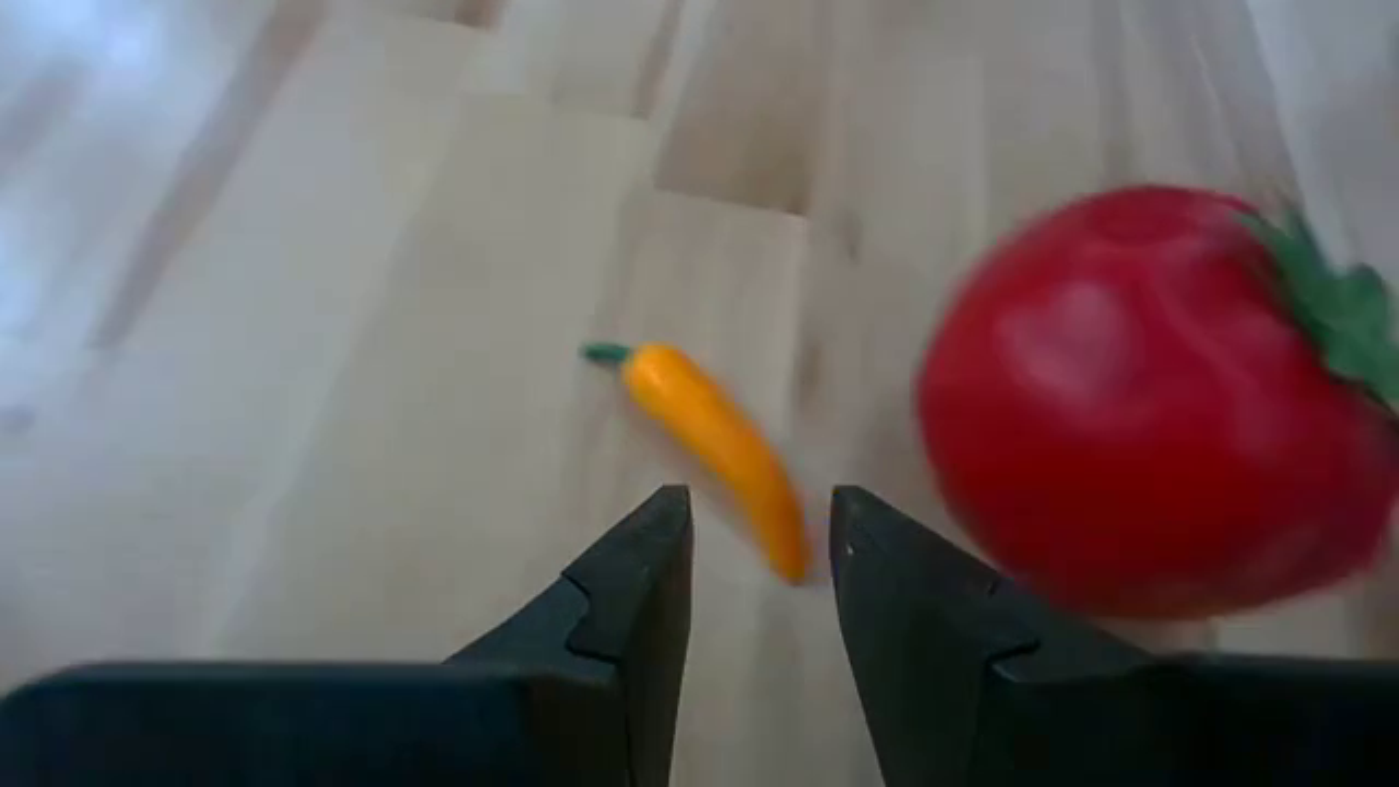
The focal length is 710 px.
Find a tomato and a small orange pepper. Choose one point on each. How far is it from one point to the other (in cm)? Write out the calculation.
Tomato: pixel (1164, 457), depth ~ 8.8 cm
Small orange pepper: pixel (678, 394), depth ~ 13.6 cm
Difference in the image plane ~ 6.3 cm
Depth difference = 13.6 - 8.8 = 4.8 cm
Straight-line distance = sqrt(difference in the image plane**2 + depth difference**2) = sqrt(6.3**2 + 4.8**2) = 7.9 cm
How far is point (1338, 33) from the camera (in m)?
0.221
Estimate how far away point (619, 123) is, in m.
0.179
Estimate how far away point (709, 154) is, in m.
0.177
